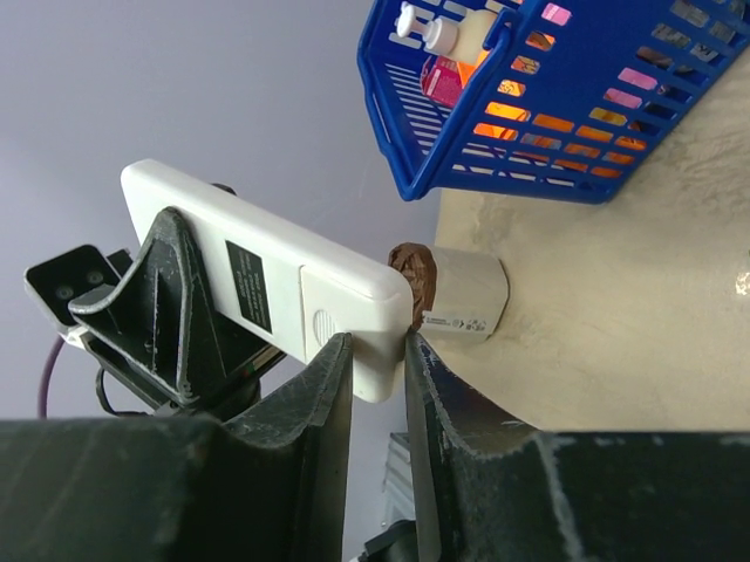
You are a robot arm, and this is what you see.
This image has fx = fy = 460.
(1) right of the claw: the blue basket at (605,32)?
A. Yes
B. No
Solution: A
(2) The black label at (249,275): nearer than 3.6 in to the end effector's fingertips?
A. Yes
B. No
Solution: A
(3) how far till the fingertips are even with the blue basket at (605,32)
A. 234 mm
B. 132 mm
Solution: A
